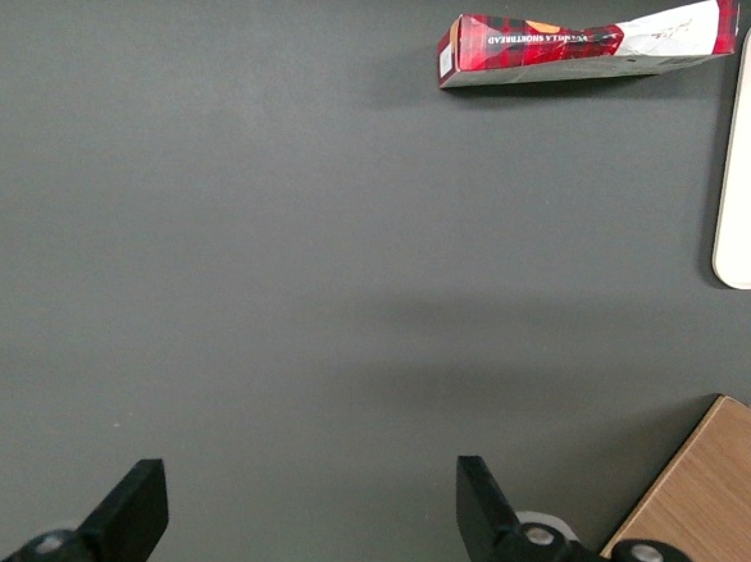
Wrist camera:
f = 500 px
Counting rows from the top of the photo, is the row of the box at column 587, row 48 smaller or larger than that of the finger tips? The row number is smaller for the box at column 587, row 48.
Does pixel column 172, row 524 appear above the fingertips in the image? No.
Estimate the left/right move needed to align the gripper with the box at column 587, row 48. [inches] Looks like 7.7 in right.
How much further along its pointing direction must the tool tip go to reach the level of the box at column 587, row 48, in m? The box at column 587, row 48: 0.246 m.
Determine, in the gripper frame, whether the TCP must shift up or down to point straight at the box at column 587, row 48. It's up.
